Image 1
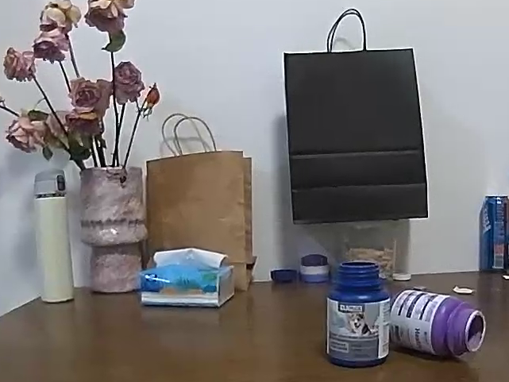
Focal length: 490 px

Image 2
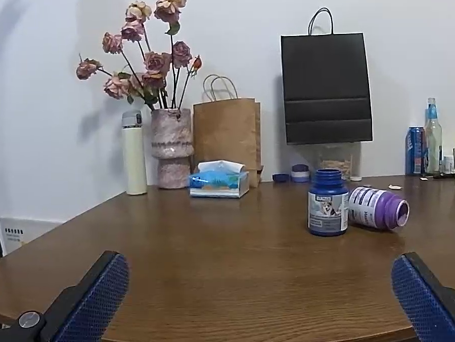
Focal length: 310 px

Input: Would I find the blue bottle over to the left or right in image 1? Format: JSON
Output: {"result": "right"}
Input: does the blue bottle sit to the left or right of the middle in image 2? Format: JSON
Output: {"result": "right"}
